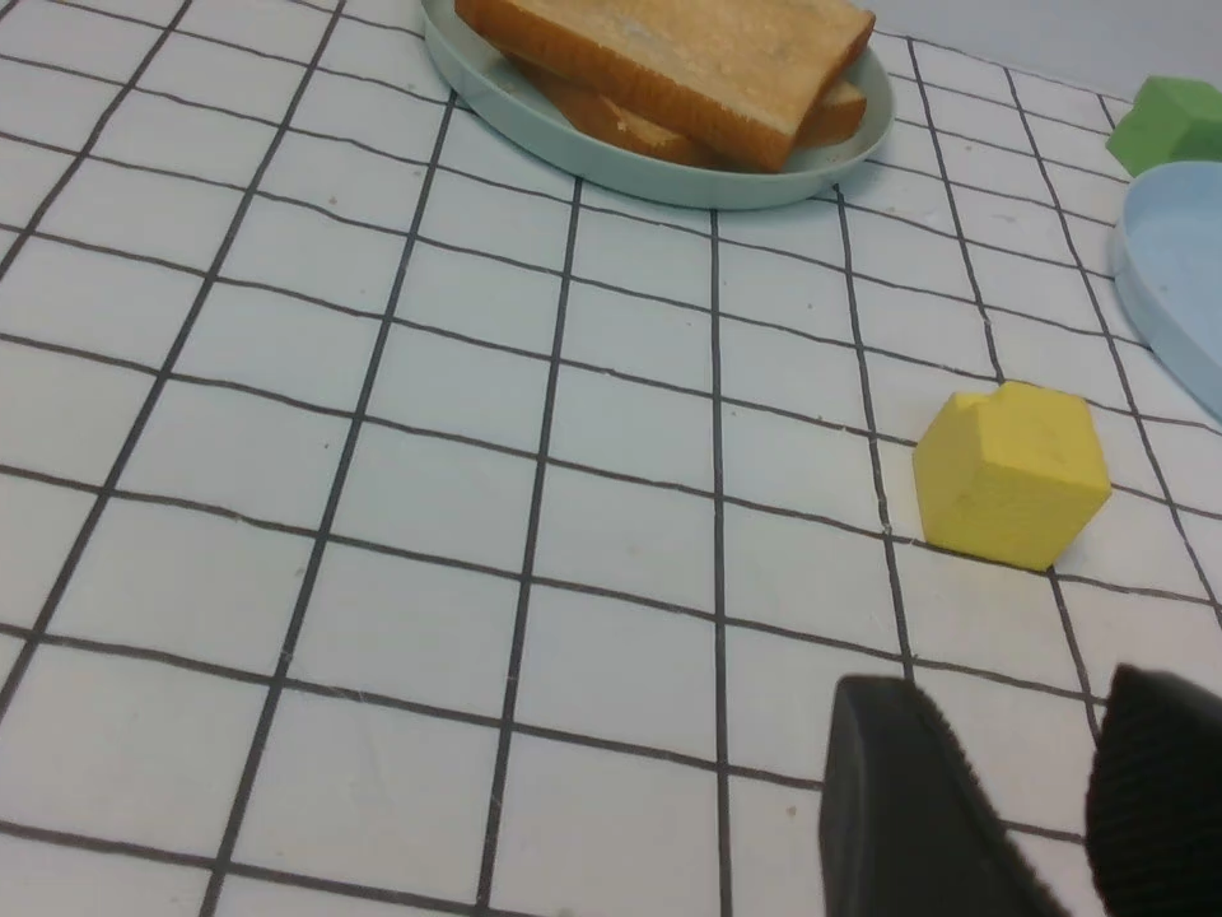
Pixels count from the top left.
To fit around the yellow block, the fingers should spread fifty-one millimetres.
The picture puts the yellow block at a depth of two hundred eighty-three millimetres.
